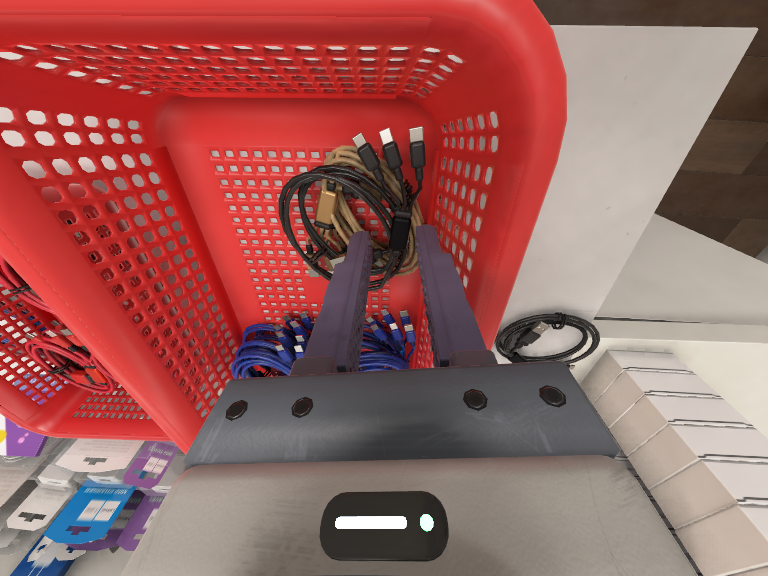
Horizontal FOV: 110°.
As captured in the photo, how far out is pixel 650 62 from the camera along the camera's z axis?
0.528 feet

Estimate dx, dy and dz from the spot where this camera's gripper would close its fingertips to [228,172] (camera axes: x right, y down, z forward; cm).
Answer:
(-12.2, -5.7, 3.5)

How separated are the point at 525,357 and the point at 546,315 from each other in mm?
67

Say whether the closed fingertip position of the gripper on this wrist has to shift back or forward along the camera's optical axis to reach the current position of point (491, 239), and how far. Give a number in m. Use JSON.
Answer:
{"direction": "back", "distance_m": 0.034}

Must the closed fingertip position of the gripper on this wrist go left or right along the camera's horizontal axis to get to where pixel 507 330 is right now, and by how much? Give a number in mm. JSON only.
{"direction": "right", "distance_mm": 122}

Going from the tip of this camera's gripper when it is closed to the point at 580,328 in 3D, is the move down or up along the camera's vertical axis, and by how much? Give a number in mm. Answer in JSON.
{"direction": "down", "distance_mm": 71}

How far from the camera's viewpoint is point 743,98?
75.9 cm

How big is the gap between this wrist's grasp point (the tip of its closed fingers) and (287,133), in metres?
0.107

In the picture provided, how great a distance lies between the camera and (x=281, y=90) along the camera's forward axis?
15.7 cm

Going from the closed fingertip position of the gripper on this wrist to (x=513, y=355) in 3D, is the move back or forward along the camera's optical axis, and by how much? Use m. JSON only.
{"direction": "forward", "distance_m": 0.130}

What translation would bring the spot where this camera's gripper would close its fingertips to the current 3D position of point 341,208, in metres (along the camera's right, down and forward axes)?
(-0.037, -0.029, 0.030)

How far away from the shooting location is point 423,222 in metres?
0.215

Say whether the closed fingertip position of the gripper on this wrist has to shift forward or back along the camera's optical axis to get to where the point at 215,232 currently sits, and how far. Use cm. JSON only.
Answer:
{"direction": "forward", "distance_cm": 6.4}

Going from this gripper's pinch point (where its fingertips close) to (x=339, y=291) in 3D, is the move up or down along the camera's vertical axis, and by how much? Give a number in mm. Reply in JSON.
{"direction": "down", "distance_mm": 30}

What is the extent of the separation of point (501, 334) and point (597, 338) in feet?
0.318

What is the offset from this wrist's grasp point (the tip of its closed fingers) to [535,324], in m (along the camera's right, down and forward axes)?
(0.150, 0.067, 0.111)

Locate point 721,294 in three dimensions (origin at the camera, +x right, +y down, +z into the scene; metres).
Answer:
(0.534, 0.010, 0.426)

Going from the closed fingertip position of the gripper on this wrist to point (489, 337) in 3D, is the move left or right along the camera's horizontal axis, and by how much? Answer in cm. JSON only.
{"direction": "right", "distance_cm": 5.6}

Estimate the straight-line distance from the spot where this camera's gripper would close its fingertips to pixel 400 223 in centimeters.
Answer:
1.9
